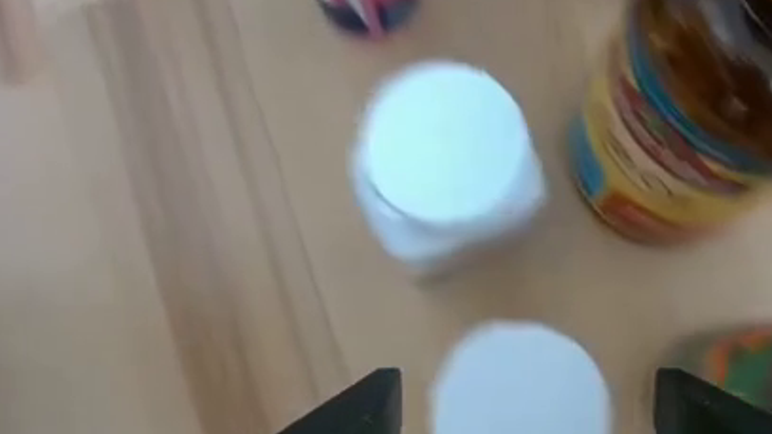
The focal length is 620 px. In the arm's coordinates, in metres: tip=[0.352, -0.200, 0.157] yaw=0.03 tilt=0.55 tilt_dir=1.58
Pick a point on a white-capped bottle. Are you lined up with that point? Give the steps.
White-capped bottle: at (518, 412)
Spot straight below the gripper: (517, 393)
Gap right in the image ≈ 0.001 m
Gap up in the image ≈ -0.004 m
Image right, in the arm's axes = (cos(yaw), sin(yaw)) = (cos(0.03), sin(0.03)) = (1.000, 0.030)
Image up, in the arm's axes = (-sin(yaw), cos(yaw)) = (-0.030, 1.000)
Move = gap right × image right + gap up × image up = 0.001 × (1.000, 0.030) + (-0.004) × (-0.030, 1.000) = (0.001, -0.004) m
Target = tip + move = (0.352, -0.200) + (0.001, -0.004) = (0.353, -0.204) m
Distance to move = √(0.001² + (-0.004)²) = 0.004 m
Lined up (within 0.02 m)? 0.004 < 0.02, so yes
